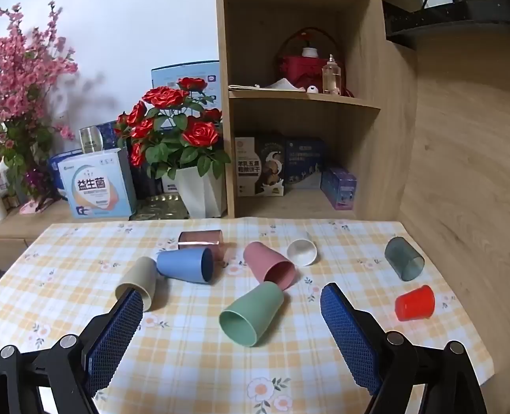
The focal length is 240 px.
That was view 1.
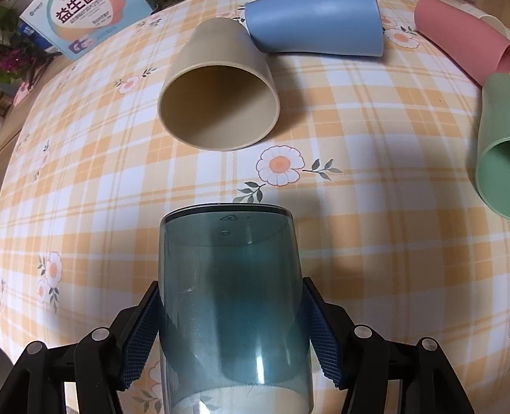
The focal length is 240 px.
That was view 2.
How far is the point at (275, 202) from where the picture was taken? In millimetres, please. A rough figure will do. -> 152 millimetres
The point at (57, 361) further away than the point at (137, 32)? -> no
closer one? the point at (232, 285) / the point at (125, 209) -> the point at (232, 285)
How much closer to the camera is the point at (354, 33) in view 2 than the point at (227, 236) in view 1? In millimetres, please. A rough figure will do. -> 493 millimetres
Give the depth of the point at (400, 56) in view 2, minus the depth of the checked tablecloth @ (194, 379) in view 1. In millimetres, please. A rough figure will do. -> -116 millimetres
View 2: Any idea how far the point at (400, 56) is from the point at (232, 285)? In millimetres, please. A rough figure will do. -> 244 millimetres
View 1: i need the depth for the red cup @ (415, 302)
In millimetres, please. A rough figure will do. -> 357 millimetres
